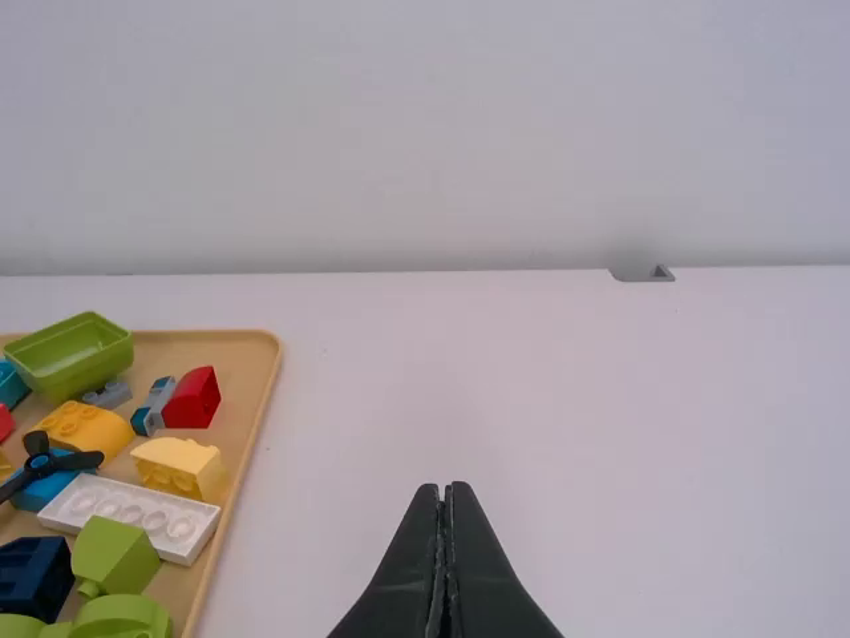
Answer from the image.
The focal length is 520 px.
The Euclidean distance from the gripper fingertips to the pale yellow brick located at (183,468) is 251 mm.
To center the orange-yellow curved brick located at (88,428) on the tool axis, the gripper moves 227 mm to the left and 136 mm down.
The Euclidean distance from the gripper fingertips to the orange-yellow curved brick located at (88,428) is 332 mm.
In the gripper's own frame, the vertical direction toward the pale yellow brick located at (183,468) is down.
